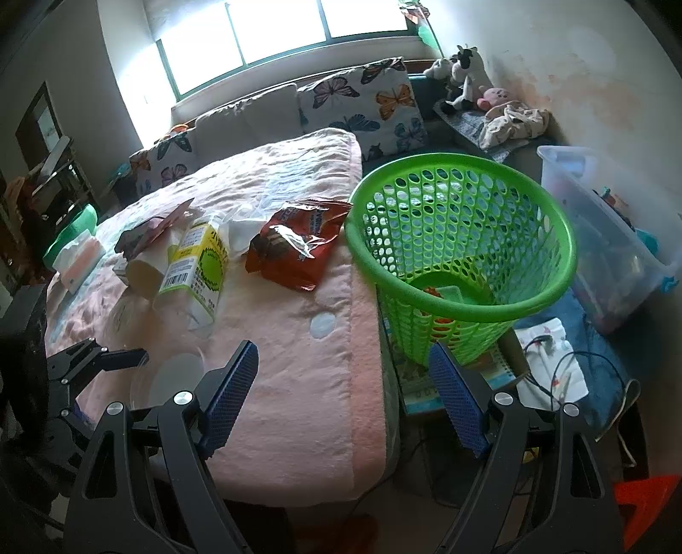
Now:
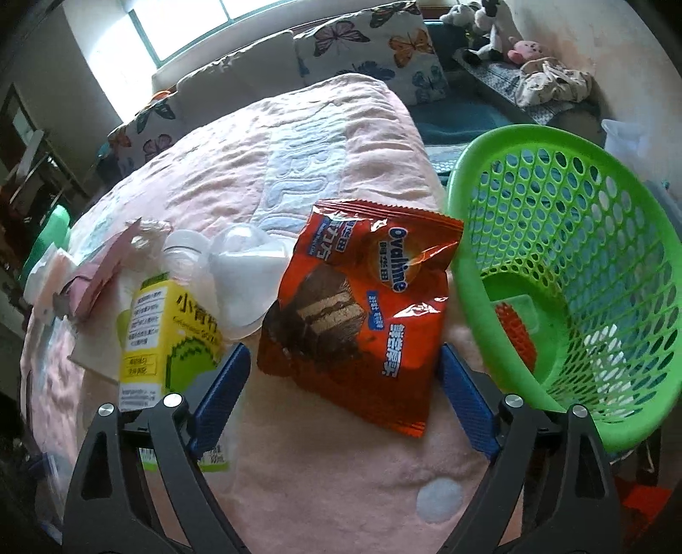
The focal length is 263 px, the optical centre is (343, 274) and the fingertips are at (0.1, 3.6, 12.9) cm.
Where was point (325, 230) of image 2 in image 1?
[287, 209]
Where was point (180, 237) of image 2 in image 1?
[212, 212]
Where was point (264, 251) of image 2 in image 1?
[257, 217]
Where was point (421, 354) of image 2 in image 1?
[317, 253]
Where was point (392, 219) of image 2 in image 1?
[319, 205]
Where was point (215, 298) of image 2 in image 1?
[228, 239]
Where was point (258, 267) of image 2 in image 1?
[252, 225]
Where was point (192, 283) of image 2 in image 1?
[218, 229]
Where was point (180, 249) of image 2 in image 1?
[213, 216]
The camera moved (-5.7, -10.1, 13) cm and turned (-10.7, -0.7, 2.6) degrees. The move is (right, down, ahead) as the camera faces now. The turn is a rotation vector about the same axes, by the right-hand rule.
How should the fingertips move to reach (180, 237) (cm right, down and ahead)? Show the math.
Match in image 1: (212, 212)
Lens distortion: too large to triangulate
Depth ≈ 15.5 cm
Right of the camera ≈ -11.2 cm
Down from the camera ≈ -2.6 cm
From the fingertips = (right, down, depth) - fingertips = (-11.2, -2.6, 15.5) - (0.1, 3.6, 12.9) = (-11.3, -6.2, 2.6) cm
Would the fingertips close on that exact spot? no
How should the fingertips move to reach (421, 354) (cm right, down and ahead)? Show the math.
Match in image 1: (317, 253)
Lens distortion: small
Corrected for the turn = (317, 253) rotated by (10.7, 0.7, -2.6) degrees = (317, 203)
Disparity in y = 203 - 354 = -151 px
Pixels from centre = 203 - 274 = -71 px
Depth = (focal length * move down - pixels from centre * move ahead) / disparity = (263 * (-10.1) - (-71) * 13) / (-151) = (-2656.3 - (-923)) / (-151) = -1733.3 / (-151) = 11.5 cm
Right of the camera ≈ 3.6 cm
Down from the camera ≈ 3.7 cm
From the fingertips = (right, down, depth) - fingertips = (3.6, 3.7, 11.5) - (0.1, 3.6, 12.9) = (3.5, 0.1, -1.4) cm
Would the fingertips close on that exact spot? maybe
